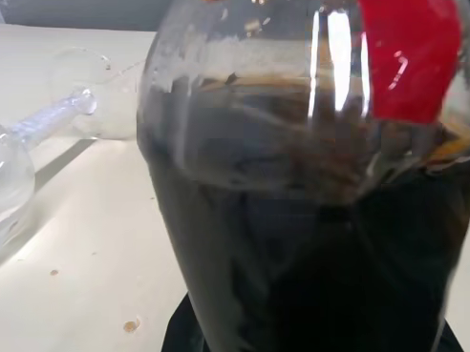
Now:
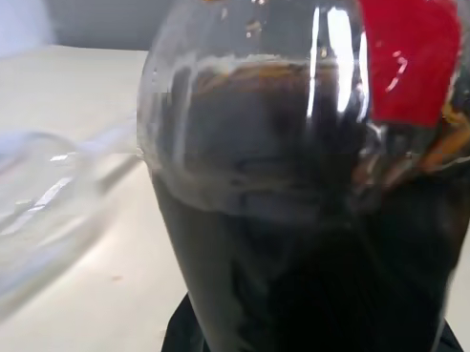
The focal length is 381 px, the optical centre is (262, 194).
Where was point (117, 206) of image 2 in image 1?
[57, 195]
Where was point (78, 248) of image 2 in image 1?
[10, 241]
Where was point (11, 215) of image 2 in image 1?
out of view
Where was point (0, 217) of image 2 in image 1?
out of view
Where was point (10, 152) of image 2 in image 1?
out of view
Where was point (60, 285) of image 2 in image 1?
out of view
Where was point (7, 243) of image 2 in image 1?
out of view
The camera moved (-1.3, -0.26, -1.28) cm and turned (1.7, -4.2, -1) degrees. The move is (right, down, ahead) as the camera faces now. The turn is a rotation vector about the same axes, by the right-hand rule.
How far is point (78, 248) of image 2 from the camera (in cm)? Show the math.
Match in image 1: (10, 241)
Lens distortion: too large to triangulate
Depth ≈ 22.9 cm
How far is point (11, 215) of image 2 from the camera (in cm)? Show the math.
Match in image 1: out of view, so can't triangulate
Depth ≈ 25.6 cm
